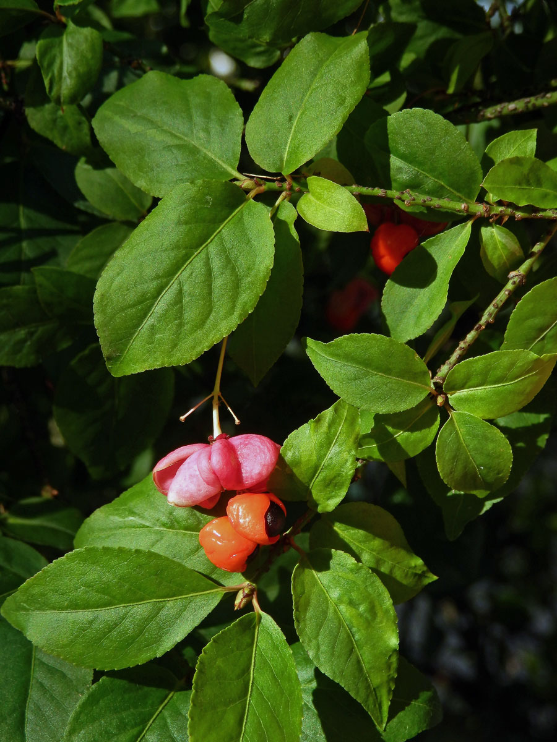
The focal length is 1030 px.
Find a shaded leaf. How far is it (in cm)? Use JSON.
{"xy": [374, 546], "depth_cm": 12.8}
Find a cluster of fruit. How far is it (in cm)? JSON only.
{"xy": [220, 476], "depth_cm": 12.1}
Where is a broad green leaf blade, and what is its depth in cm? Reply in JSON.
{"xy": [183, 277], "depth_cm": 12.2}
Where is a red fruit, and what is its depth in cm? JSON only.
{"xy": [214, 468], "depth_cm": 12.0}
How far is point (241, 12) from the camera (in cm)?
13.3
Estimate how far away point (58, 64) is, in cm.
14.6
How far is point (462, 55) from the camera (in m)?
0.15
